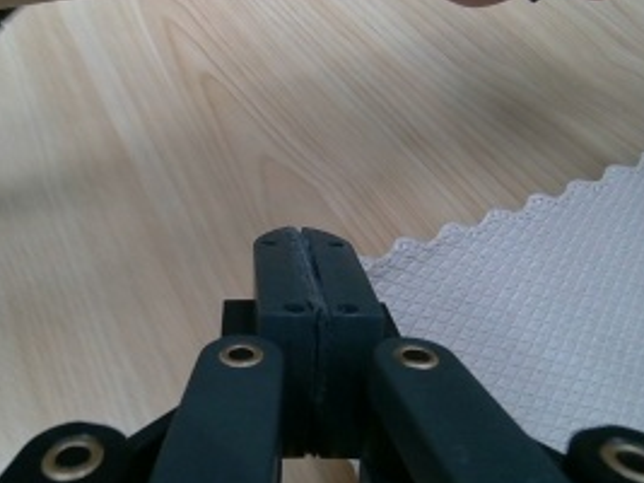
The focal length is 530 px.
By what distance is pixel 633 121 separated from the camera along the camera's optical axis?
0.791 ft

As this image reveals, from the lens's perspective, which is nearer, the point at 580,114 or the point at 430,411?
the point at 430,411

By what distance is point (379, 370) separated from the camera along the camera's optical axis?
0.235 ft

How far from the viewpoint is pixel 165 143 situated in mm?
201

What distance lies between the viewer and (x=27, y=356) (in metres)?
0.142

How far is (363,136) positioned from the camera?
21.6 cm

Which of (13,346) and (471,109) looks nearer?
(13,346)

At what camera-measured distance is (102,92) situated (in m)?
0.215

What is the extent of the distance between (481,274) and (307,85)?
0.112 meters

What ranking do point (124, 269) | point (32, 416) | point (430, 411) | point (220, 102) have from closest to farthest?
1. point (430, 411)
2. point (32, 416)
3. point (124, 269)
4. point (220, 102)

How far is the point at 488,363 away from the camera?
0.161 meters

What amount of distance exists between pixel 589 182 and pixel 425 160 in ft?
0.205

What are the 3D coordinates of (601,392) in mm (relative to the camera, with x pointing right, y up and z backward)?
(79, -43, -160)

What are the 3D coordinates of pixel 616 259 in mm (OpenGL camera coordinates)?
(99, -6, -192)

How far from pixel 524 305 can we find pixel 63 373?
143 mm

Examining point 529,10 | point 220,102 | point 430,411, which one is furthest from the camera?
point 529,10

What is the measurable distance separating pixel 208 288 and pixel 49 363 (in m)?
0.052

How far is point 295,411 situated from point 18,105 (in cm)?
19.4

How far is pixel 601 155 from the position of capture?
0.225m

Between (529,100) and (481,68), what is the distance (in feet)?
0.089

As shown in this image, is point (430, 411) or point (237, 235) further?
point (237, 235)

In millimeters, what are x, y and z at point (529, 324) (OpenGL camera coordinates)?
(64, -26, -171)

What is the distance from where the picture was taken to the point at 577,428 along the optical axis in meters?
0.152
